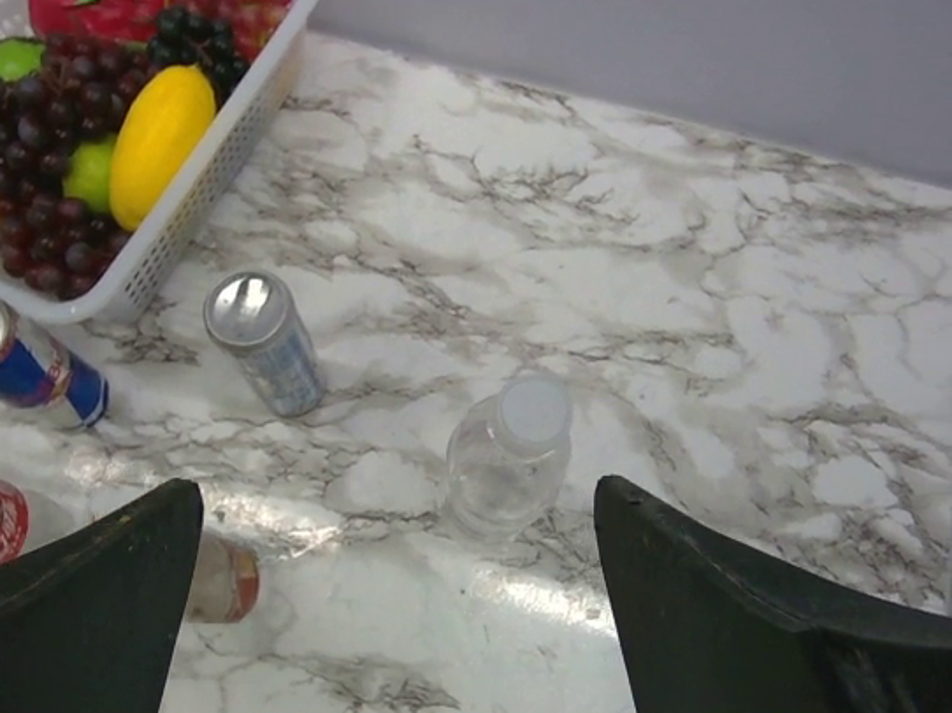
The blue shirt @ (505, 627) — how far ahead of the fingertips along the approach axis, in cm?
There isn't a blue shirt in this view.
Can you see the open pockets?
no
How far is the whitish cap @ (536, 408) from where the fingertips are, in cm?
approximately 13.8 cm
